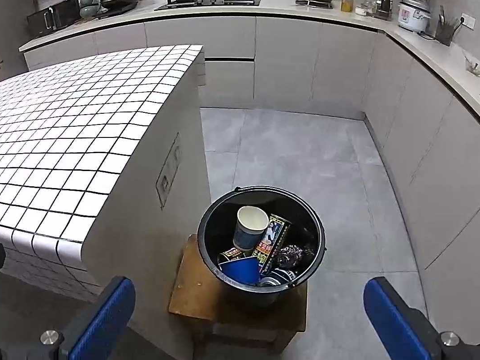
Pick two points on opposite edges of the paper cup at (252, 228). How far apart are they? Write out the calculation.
Physical size ≈ 6.1 cm
Opposite edges: (236, 226), (264, 230)
Size in pixels = √((264 - 236)² + (230 - 226)²) = 28 px
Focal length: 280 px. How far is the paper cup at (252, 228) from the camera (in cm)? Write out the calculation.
Depth = focal length · physical size / size in pixels = 280 · 6.1 / 28 = 61.0 cm
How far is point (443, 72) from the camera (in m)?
0.88
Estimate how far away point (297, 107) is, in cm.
201.9
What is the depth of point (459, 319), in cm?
75.9
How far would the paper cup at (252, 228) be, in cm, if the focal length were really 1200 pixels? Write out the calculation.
Depth = focal length · physical size / size in pixels = 1200 · 6.1 / 28 = 261.4 cm
